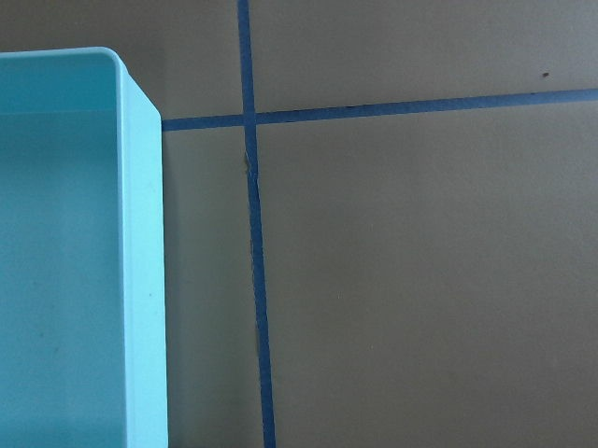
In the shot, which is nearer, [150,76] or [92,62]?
[92,62]

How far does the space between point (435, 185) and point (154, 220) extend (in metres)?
0.240

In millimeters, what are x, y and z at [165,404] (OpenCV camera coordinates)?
(-114, 155, 367)

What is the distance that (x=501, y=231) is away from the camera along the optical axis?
0.375m

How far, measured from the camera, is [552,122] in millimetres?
377

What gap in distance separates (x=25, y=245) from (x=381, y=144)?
32.5 centimetres

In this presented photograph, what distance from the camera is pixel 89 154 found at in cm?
38.1

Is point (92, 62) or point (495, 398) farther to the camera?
point (495, 398)

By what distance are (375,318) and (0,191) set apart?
1.144ft

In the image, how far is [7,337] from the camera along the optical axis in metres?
0.377

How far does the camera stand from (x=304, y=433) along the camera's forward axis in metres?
0.373

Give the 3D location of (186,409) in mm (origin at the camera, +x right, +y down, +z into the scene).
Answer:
(-99, 162, 375)

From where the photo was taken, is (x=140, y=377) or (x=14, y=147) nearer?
(x=140, y=377)

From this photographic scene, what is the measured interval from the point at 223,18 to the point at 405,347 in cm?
33.2

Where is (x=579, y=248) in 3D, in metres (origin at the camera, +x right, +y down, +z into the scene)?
(0.242, 0.023, 0.373)

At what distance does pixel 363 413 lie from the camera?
0.372 metres

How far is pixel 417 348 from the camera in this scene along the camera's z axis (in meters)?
0.373

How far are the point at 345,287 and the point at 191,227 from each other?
145mm

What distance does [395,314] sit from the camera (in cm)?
37.5

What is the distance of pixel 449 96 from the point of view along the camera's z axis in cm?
38.0

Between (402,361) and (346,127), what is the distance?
210 millimetres
